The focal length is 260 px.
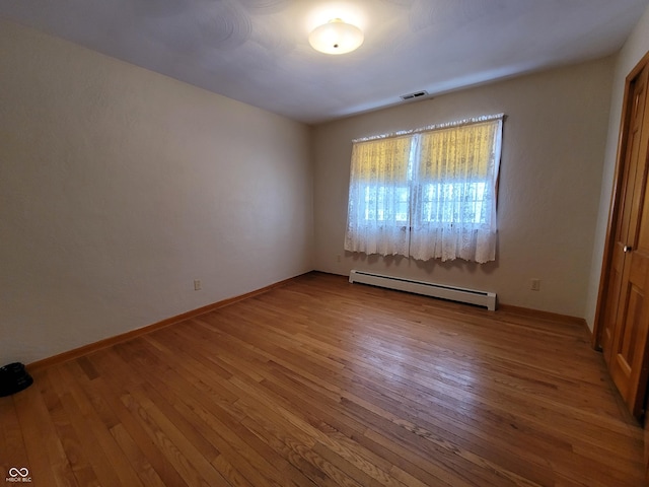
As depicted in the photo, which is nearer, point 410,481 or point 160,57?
point 410,481

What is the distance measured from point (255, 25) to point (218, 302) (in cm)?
265

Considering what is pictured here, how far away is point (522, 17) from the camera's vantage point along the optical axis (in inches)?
66.6

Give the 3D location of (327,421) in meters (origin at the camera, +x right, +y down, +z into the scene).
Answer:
(0.01, 0.98, 1.41)

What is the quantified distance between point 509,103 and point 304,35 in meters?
2.18

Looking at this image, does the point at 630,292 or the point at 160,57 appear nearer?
the point at 630,292

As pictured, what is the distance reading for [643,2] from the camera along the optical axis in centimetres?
157

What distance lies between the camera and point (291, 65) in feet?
7.40

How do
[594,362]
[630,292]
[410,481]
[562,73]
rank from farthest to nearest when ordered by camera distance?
[562,73] → [594,362] → [630,292] → [410,481]

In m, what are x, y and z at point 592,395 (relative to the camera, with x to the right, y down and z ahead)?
(1.65, 0.93, 1.58)

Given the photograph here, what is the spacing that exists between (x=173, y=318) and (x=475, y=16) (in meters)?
3.53

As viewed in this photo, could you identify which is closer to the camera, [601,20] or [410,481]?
[410,481]

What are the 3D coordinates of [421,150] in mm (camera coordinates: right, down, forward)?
(1194, -1144, 3156)

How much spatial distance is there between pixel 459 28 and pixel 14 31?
9.86 feet

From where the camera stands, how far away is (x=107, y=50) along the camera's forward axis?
2.02m

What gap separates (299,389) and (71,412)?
1.32 m

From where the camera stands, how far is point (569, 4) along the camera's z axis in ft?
5.18

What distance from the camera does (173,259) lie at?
8.61ft

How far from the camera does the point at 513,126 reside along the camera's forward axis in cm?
262

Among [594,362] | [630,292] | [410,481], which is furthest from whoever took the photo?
[594,362]

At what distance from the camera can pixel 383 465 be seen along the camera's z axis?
117cm

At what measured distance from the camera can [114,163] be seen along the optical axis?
2170 millimetres

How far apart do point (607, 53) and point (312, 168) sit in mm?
3331
